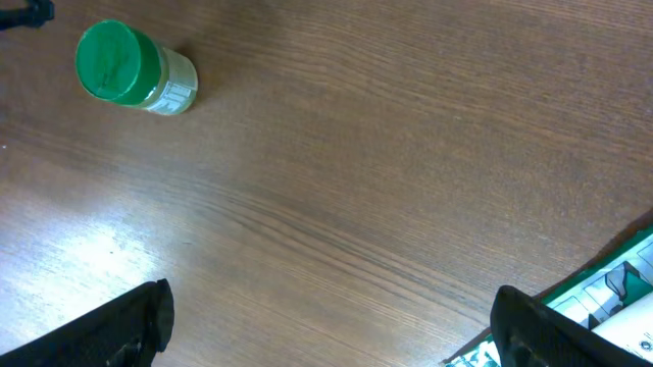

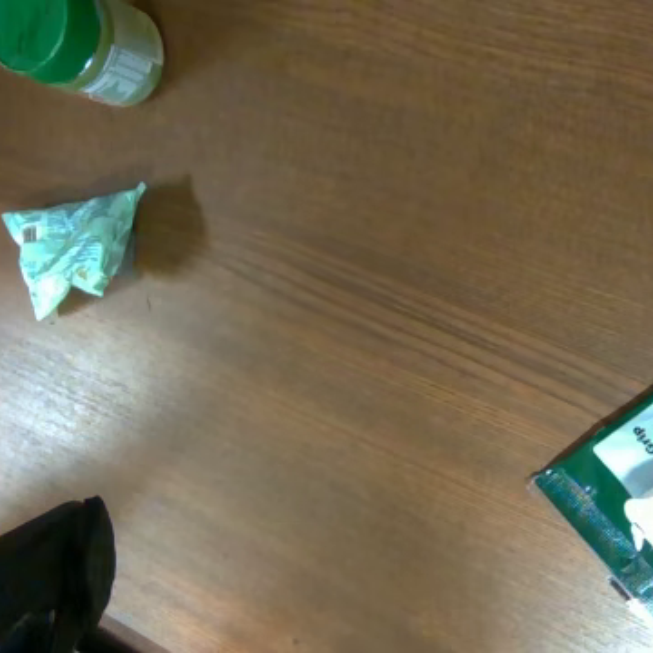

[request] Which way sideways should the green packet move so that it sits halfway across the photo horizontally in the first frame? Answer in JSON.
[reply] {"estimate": "left"}
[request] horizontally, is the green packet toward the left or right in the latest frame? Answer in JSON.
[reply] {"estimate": "left"}
